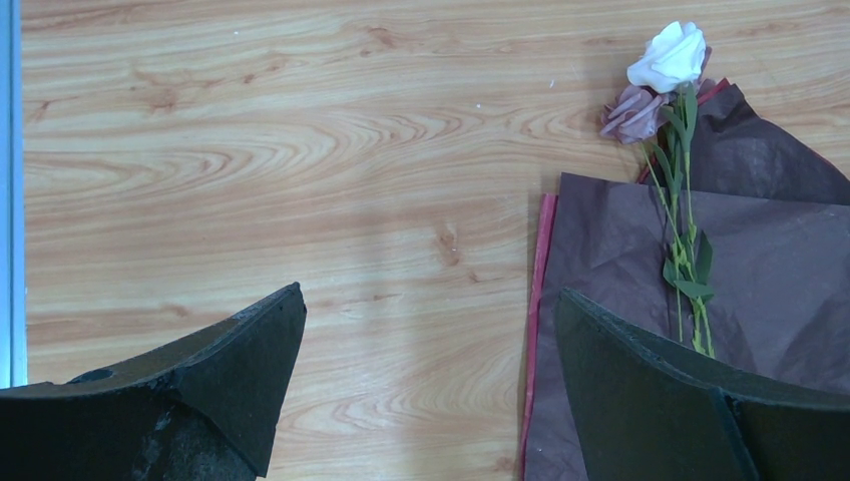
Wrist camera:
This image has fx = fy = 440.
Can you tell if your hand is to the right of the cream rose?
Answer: No.
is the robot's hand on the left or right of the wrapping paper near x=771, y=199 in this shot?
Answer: Left.
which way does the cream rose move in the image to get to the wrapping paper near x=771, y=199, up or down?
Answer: Down.
